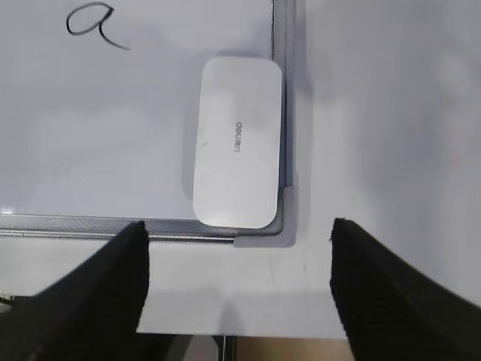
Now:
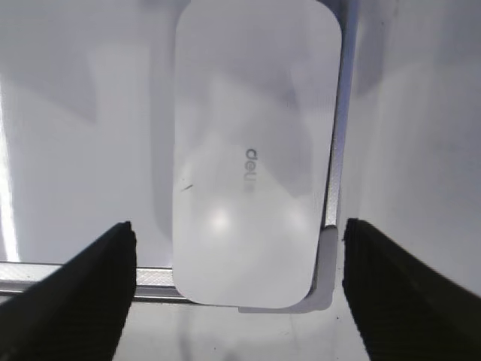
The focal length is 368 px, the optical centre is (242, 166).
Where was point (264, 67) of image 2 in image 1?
[245, 84]
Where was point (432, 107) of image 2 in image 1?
[344, 120]
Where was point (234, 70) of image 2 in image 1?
[230, 85]
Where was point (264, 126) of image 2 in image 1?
[245, 111]
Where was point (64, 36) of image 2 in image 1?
[139, 84]
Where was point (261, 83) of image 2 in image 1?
[244, 91]
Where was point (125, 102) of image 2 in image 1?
[168, 118]
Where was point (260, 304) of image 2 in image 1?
[246, 223]
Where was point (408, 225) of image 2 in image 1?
[342, 193]
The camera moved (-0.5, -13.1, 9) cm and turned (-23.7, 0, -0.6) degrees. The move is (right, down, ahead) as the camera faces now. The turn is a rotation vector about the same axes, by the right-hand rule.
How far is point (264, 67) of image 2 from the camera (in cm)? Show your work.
Match in image 1: (245, 84)
Lens distortion: small
With the camera's turn undone = (245, 84) rotated by (23.7, 0, 0.6) degrees = (248, -104)
Disparity in y = -104 - 67 = -171 px
Pixels from centre = -104 - 166 = -270 px
Depth = (focal length × move down - pixels from centre × move ahead) / disparity = (368 × (-13.1) - (-270) × 9) / (-171) = (-4820.8 - (-2430)) / (-171) = -2390.8 / (-171) = 14.0 cm
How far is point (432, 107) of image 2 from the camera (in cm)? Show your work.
Match in image 1: (344, 120)
Lens distortion: small
With the camera's turn undone = (344, 120) rotated by (23.7, 0, 0.6) degrees = (361, -52)
Disparity in y = -52 - 107 = -159 px
Pixels from centre = -52 - 166 = -218 px
Depth = (focal length × move down - pixels from centre × move ahead) / disparity = (368 × (-13.1) - (-218) × 9) / (-159) = (-4820.8 - (-1962)) / (-159) = -2858.8 / (-159) = 18.0 cm
